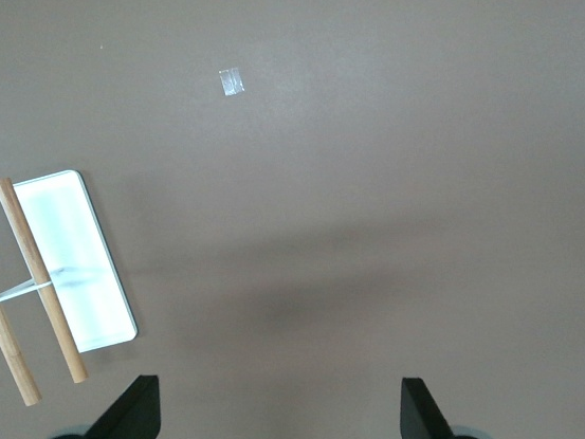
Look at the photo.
point (326, 36) range from camera: 507 mm.
closest to lens, point (350, 388) or point (16, 211): Point (16, 211).
the small scrap near (231, 81) depth from viewpoint: 517 mm.
lens-to-point (125, 226) distance: 550 mm.
distant one of point (435, 195), point (20, 377): Point (435, 195).
point (249, 226) depth value: 548 mm.
the small scrap near (231, 81) to point (16, 211) straight line: 281 mm.
